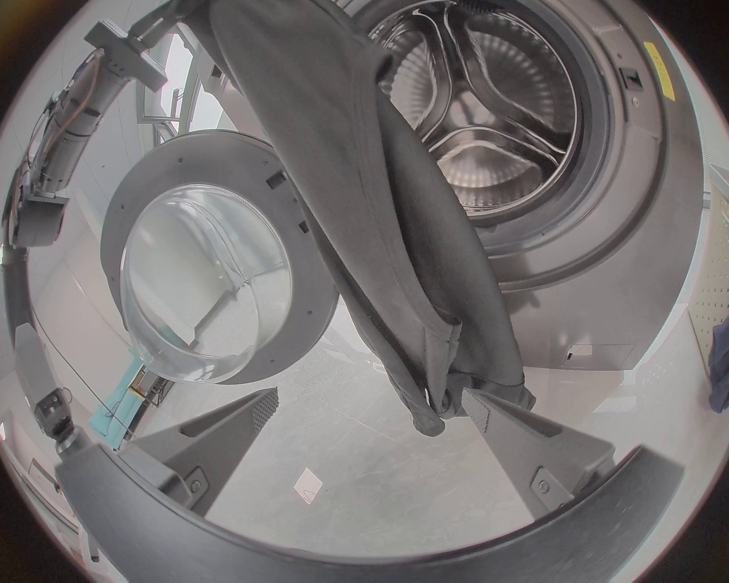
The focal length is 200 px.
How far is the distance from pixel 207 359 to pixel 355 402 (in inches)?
14.99

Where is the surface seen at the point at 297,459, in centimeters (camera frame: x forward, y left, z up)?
(42.8, 18.6, -47.0)

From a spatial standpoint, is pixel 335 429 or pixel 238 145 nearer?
pixel 238 145

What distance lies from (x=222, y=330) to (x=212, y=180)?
0.243 meters

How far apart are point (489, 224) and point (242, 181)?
1.135ft

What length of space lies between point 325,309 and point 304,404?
441 mm

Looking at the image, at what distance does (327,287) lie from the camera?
1.038 ft

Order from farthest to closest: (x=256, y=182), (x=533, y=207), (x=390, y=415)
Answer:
(x=390, y=415) → (x=256, y=182) → (x=533, y=207)

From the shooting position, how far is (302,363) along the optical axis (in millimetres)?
744

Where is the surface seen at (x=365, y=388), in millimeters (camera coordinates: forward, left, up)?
(519, -1, -274)

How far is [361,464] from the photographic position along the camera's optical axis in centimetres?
35.8

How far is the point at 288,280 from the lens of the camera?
294 mm

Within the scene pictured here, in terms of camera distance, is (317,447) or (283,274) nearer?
(283,274)

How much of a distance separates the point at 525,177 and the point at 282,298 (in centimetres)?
55.0

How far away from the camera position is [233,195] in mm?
223

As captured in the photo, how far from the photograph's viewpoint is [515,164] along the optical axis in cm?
31.9

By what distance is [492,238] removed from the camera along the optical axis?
20.7cm

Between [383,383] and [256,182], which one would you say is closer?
[256,182]

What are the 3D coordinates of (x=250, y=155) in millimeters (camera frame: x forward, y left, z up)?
(209, 153, 181)

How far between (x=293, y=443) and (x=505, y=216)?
731 millimetres

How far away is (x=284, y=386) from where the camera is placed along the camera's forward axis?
0.692 m

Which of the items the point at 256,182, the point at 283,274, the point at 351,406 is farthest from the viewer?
the point at 351,406

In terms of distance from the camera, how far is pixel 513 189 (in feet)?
1.124
